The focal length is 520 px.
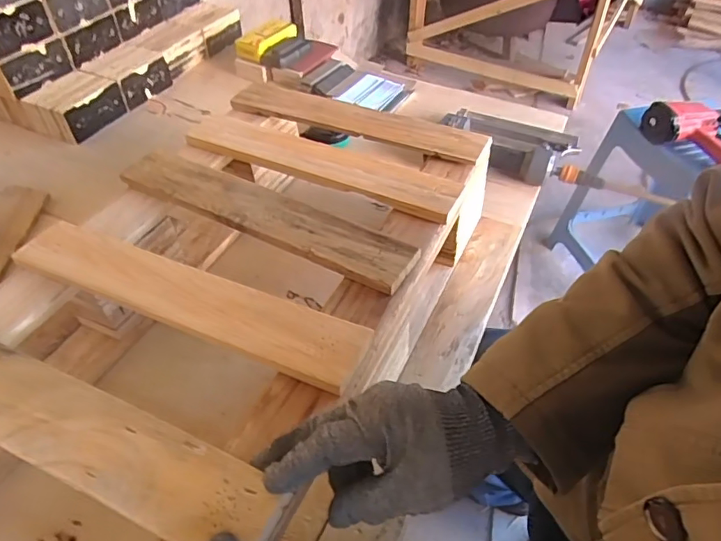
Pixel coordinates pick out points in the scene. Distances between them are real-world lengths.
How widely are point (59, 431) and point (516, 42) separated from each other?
2.322m

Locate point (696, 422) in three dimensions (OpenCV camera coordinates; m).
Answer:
(0.173, 0.078, 0.255)

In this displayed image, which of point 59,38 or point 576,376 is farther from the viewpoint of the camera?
point 59,38

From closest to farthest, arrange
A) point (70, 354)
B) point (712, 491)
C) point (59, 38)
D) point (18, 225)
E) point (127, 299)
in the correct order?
point (712, 491) < point (127, 299) < point (70, 354) < point (18, 225) < point (59, 38)

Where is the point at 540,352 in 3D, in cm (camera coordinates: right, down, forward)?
(12.7, 5.8, 35.5)

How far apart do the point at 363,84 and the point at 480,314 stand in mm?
566

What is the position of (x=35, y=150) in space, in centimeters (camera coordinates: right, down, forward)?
(-50.9, -18.7, 84.3)

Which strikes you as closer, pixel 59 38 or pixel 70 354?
pixel 70 354

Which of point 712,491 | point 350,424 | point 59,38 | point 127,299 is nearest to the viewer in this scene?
point 712,491

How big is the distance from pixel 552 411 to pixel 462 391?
0.062 m

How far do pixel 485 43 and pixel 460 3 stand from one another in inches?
10.07

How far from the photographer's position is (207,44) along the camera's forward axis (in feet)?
3.384

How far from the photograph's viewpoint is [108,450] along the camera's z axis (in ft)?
1.172

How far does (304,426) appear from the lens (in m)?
0.350

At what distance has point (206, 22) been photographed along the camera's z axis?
1.025 m

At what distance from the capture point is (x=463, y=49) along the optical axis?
229.3cm

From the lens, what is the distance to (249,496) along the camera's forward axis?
0.331m

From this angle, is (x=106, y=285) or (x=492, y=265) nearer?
(x=106, y=285)

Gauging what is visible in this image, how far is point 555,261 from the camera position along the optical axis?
1492mm

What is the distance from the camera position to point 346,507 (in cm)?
33.4

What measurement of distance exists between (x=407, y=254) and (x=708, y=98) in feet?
7.798

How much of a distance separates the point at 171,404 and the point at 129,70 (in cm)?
63.1

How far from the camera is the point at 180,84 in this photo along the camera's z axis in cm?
99.4
